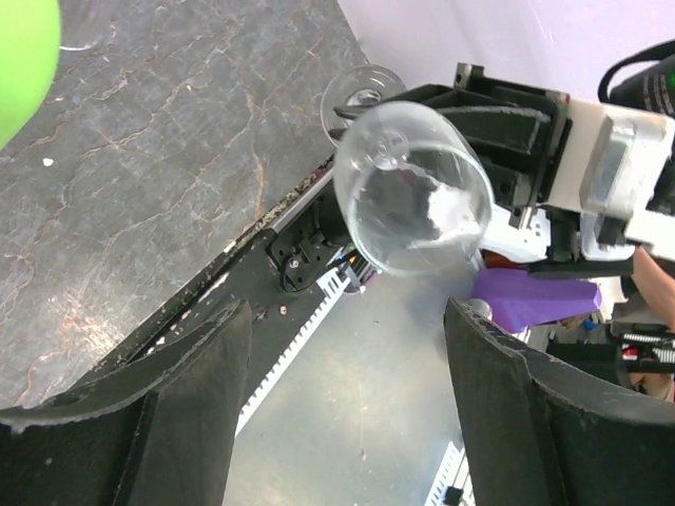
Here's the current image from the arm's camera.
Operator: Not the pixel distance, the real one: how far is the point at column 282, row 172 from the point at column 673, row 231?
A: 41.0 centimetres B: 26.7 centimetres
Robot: A
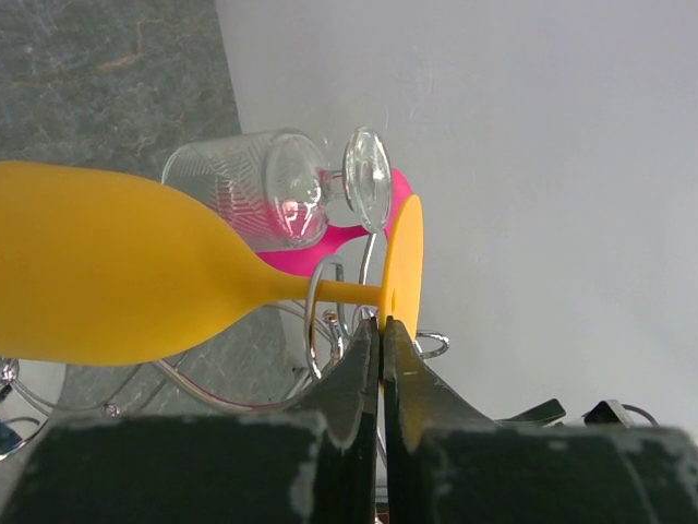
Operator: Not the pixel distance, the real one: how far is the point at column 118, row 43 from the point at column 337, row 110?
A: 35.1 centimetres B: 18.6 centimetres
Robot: A
